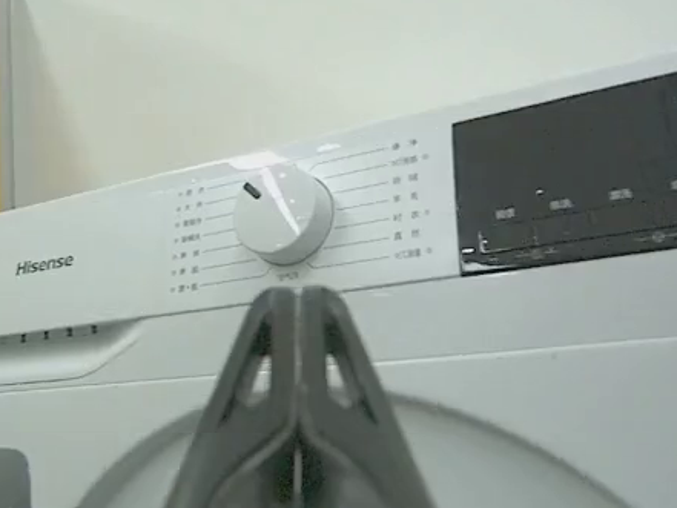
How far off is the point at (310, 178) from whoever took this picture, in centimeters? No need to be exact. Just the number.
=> 42
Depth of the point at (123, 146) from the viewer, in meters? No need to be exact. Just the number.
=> 1.06
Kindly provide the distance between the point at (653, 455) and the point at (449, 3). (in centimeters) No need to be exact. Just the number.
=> 66
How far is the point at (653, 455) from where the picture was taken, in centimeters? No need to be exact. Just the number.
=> 33
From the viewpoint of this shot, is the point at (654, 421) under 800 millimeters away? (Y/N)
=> Y
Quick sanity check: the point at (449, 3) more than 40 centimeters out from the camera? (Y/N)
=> Y
